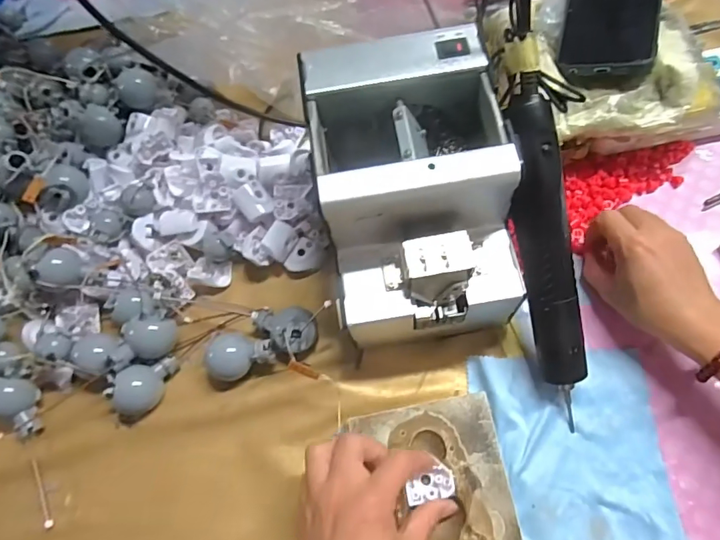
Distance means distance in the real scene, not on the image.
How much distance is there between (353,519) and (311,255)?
0.722 feet

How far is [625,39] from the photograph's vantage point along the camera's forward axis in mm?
398

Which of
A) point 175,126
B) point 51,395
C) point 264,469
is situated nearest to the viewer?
point 264,469

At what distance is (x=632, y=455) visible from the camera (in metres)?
0.346

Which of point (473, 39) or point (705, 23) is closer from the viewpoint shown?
point (473, 39)

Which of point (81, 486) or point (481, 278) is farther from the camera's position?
point (81, 486)

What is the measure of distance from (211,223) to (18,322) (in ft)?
0.629

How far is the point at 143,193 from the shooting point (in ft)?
1.393

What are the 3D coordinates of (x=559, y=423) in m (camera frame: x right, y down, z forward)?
(0.152, 0.116, 0.361)

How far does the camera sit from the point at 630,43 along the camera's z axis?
394mm

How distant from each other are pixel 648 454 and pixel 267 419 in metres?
0.286

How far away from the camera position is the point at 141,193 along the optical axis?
0.424m

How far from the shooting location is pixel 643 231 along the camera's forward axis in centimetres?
34.8

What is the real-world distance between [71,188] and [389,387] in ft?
1.050

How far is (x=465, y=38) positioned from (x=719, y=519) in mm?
380

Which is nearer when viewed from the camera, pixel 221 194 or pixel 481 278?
pixel 481 278

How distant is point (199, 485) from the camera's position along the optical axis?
14.81 inches

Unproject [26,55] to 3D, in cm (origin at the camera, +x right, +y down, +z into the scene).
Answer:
(-35.0, -22.7, 53.9)

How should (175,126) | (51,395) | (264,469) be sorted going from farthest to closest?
1. (175,126)
2. (51,395)
3. (264,469)

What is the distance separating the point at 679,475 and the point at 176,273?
1.399 feet

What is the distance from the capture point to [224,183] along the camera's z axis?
0.427 m

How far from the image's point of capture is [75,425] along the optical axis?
408 millimetres

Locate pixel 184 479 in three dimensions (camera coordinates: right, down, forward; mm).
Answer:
(-132, 159, 380)
